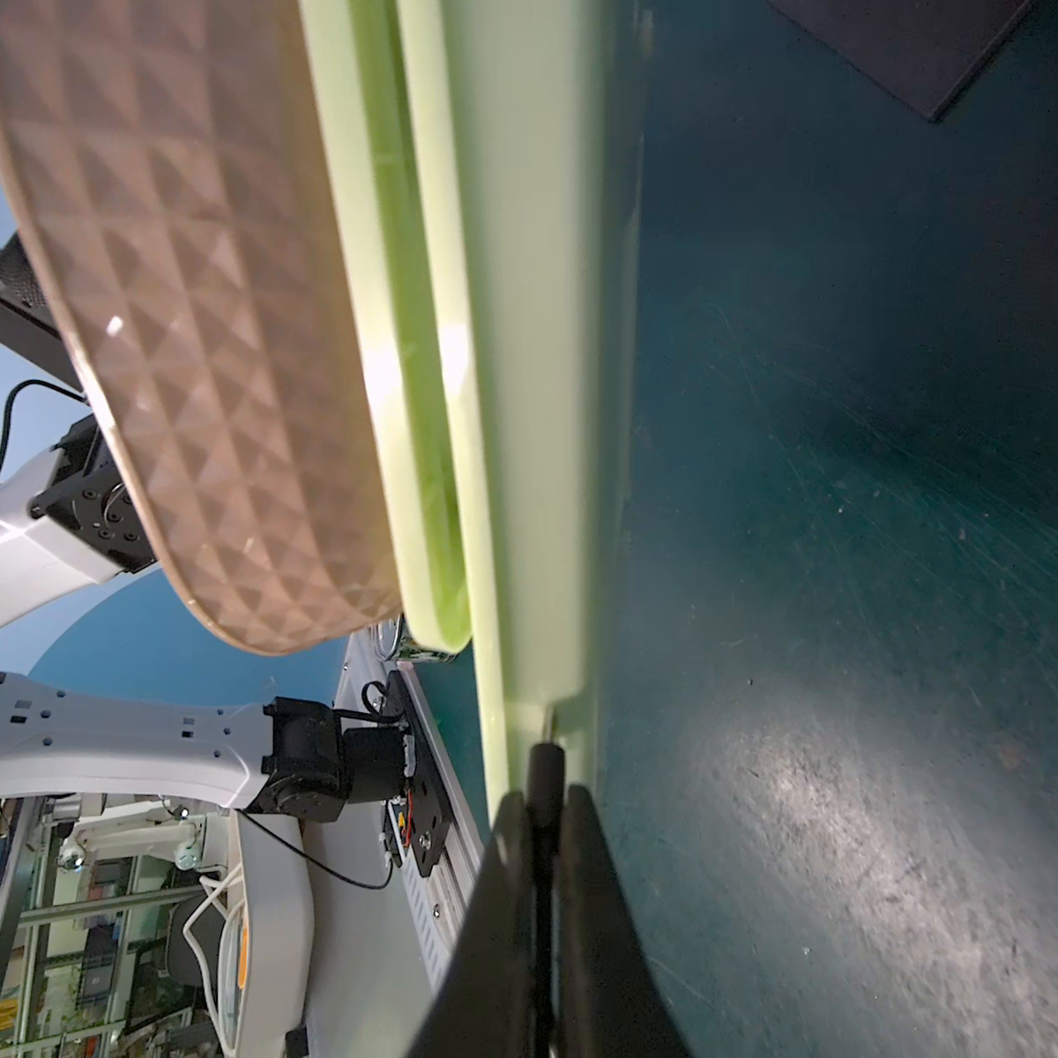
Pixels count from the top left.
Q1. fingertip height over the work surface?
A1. Approx. 17.5 centimeters.

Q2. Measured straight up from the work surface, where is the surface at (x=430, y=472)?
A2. Approx. 20.1 centimeters.

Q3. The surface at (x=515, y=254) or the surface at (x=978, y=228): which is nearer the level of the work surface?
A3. The surface at (x=978, y=228).

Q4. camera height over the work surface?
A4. Approx. 23.1 centimeters.

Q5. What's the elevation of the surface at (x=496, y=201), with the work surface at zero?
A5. Approx. 20.5 centimeters.

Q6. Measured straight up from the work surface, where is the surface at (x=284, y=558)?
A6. Approx. 21.5 centimeters.

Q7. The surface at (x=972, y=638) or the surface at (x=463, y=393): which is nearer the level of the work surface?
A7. The surface at (x=972, y=638).

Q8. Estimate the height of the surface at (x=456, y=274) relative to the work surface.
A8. Approx. 20.7 centimeters.

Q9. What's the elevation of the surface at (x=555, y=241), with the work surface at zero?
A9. Approx. 19.8 centimeters.

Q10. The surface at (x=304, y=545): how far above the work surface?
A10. Approx. 21.3 centimeters.

